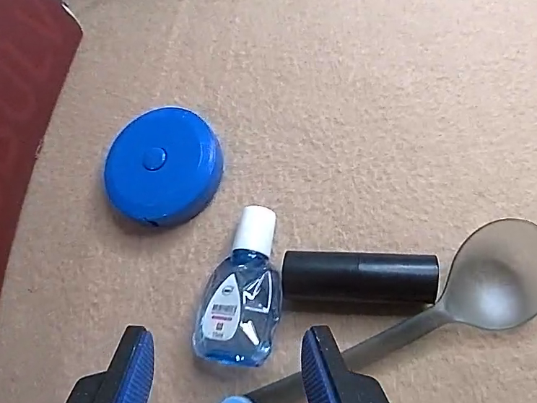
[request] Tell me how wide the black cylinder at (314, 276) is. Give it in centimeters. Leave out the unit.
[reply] 1.6
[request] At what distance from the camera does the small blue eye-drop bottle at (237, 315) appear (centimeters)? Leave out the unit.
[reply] 13.8
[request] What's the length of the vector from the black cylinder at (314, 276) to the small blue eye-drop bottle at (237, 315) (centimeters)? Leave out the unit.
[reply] 2.8
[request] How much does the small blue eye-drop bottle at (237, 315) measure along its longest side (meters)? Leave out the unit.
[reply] 0.055
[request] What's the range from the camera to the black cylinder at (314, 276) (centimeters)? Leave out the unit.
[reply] 14.1
